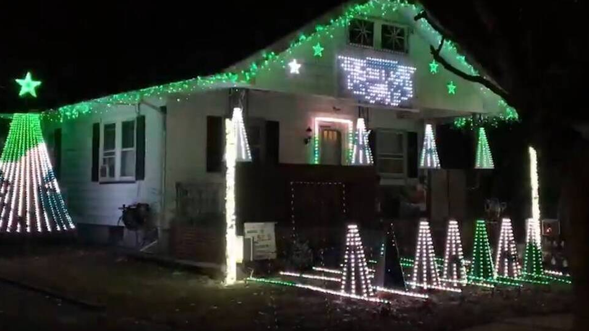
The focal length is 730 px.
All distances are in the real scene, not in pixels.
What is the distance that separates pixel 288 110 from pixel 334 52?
9.42 ft

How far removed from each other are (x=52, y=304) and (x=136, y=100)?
5.96m

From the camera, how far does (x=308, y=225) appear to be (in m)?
15.7

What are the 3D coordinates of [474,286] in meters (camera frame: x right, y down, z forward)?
(3.10, 2.09, 12.49)

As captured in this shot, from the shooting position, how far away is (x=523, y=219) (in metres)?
18.1

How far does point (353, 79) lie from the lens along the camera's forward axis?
52.7ft

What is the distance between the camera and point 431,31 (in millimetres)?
17109

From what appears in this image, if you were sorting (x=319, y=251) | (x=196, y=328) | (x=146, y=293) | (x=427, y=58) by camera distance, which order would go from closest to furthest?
(x=196, y=328) → (x=146, y=293) → (x=319, y=251) → (x=427, y=58)

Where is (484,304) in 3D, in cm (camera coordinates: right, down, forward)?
(284, 207, 1087)

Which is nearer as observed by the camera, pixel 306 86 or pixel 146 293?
pixel 146 293

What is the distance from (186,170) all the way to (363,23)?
521 cm

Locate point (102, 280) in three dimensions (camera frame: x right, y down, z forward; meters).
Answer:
(-3.42, 2.04, 13.26)

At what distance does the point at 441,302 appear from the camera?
35.9 ft

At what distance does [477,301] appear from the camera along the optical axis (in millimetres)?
11059

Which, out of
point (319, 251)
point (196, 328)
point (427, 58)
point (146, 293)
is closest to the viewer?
point (196, 328)

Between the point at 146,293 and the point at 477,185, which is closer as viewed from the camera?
the point at 146,293

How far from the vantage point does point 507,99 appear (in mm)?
8401

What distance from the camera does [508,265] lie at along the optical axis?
13.6 meters

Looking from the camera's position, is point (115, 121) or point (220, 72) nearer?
point (220, 72)

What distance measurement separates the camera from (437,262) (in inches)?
586

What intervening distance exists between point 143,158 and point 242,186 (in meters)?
3.23

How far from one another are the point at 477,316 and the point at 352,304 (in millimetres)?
1837

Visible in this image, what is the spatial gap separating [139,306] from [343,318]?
306 cm
